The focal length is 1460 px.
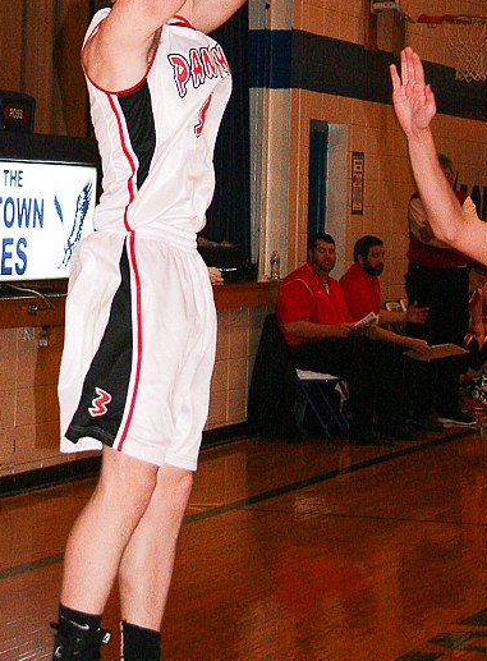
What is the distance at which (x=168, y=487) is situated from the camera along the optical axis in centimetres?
343

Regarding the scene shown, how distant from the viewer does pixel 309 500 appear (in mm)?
7347

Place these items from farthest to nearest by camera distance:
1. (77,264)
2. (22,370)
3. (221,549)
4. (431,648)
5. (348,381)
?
(348,381) → (22,370) → (221,549) → (431,648) → (77,264)

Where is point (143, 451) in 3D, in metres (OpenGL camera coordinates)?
(-0.22, -0.27, -3.28)

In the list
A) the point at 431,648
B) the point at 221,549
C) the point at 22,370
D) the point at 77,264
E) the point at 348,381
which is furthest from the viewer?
the point at 348,381

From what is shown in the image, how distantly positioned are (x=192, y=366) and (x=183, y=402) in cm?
9

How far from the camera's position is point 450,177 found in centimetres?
909

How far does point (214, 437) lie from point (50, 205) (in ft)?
7.97

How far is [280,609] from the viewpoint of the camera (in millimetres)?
5269

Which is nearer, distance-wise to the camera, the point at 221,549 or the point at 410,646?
the point at 410,646

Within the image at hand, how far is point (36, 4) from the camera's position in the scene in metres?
11.5

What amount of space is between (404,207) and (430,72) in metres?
1.14

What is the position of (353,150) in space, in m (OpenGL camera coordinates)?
(0.81, 1.33, -10.71)

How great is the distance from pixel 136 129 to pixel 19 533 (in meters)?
3.48

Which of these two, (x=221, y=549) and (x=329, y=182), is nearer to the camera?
(x=221, y=549)

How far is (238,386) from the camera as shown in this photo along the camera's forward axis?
373 inches

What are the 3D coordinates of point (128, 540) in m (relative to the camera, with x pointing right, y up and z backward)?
(-0.26, -0.47, -3.31)

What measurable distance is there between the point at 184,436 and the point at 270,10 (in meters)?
6.72

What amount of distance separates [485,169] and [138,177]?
10.3m

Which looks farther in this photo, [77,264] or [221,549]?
[221,549]

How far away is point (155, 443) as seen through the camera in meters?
3.30

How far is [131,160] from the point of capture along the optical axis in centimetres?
334

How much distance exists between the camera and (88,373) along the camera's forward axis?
3319 mm
